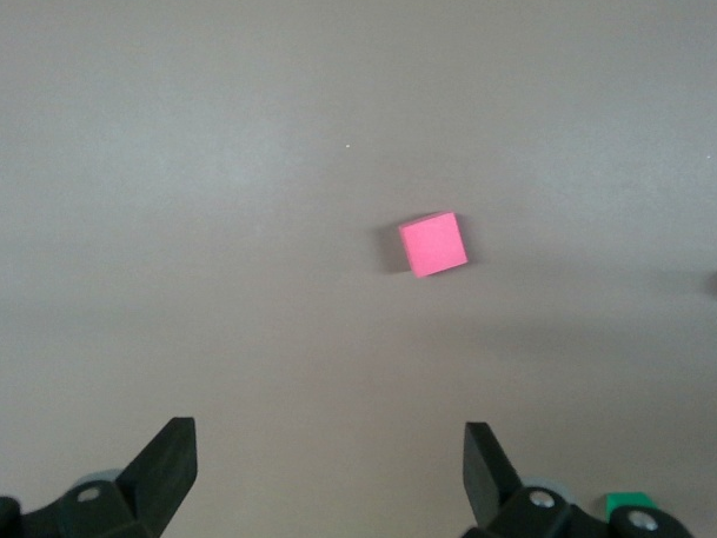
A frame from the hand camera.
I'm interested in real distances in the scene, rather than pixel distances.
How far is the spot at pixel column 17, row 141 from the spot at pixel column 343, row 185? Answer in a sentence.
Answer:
From the spot at pixel column 17, row 141 to the spot at pixel column 343, row 185 it is 406 mm.
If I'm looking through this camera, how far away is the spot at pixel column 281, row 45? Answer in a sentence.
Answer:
Judging by eye, the spot at pixel column 281, row 45 is 537 mm from the camera.
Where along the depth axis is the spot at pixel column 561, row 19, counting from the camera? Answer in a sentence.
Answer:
From the lens, the spot at pixel column 561, row 19 is about 525 mm away.
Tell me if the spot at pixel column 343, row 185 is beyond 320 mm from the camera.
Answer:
yes
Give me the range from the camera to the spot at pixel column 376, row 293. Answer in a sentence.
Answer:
The spot at pixel column 376, row 293 sits 577 mm from the camera.
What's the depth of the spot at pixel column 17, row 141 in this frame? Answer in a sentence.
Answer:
The distance from the camera to the spot at pixel column 17, row 141 is 560 mm.
